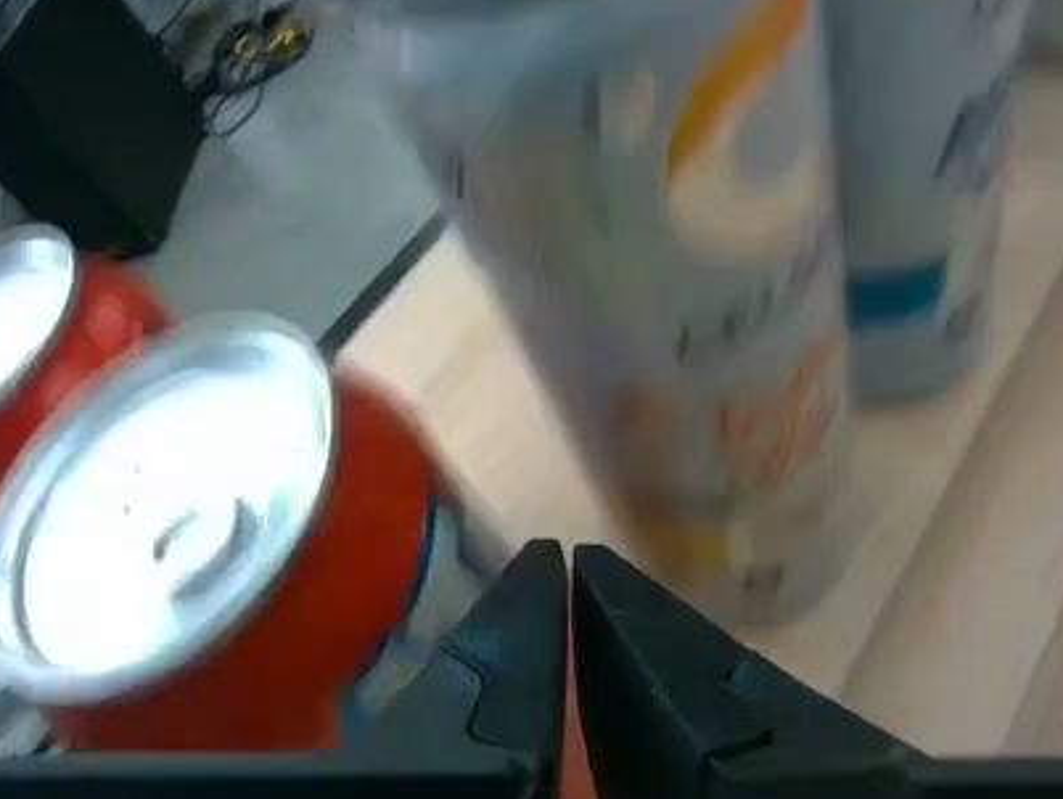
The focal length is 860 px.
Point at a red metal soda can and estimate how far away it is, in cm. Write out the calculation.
Position in the image: (226, 580)
Opposite edges: (54, 725), (381, 398)
Apparent span = √((381 − 54)² + (725 − 398)²) = 462 px
Actual span ≈ 5.4 cm
Depth = focal length × actual span / apparent span = 860 × 5.4 / 462 = 10.1 cm
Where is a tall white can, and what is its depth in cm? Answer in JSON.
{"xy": [932, 1], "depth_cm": 12.9}
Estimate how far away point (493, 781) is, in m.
0.03
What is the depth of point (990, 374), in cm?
20.8
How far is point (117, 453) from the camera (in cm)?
11.5
